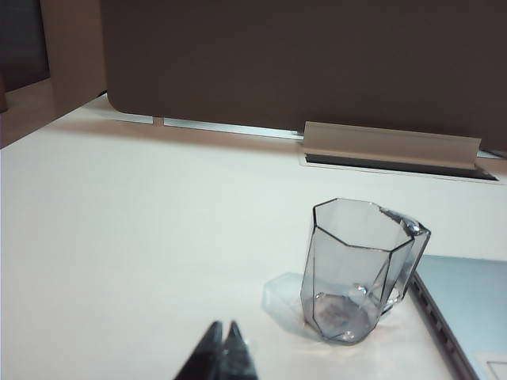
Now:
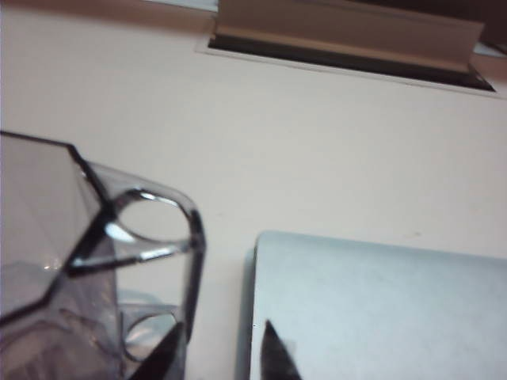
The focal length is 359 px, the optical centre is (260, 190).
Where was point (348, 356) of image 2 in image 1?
[476, 300]
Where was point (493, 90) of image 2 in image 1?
[497, 180]
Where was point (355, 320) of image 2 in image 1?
[472, 288]
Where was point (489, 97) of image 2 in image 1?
[496, 184]
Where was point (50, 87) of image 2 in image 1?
[237, 190]
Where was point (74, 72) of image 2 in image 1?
[244, 181]
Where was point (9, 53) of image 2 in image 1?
[198, 171]
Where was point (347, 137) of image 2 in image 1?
[419, 211]
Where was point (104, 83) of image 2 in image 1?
[264, 187]
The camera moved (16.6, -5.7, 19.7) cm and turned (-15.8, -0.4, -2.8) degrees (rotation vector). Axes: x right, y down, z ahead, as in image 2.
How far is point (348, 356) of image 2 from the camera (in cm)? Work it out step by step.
Match in image 1: (476, 300)
Lens distortion: small
Without the rotation = (476, 300) rotated by (15.8, 0.4, 2.8) degrees = (466, 208)
Disparity in y = 208 - 356 = -148 px
Pixels from centre = 208 - 190 = 18 px
Depth = (focal length · move down - pixels from centre · move ahead) / disparity = (359 · (-5.7) - 18 · 19.7) / (-148) = (-2046.3 - 354.6) / (-148) = -2400.9 / (-148) = 16.2 cm
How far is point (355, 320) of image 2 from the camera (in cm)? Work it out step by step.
Match in image 1: (472, 288)
Lens distortion: small
Without the rotation = (472, 288) rotated by (15.8, 0.4, 2.8) degrees = (465, 197)
Disparity in y = 197 - 320 = -123 px
Pixels from centre = 197 - 190 = 7 px
Depth = (focal length · move down - pixels from centre · move ahead) / disparity = (359 · (-5.7) - 7 · 19.7) / (-123) = (-2046.3 - 137.9) / (-123) = -2184.2 / (-123) = 17.8 cm
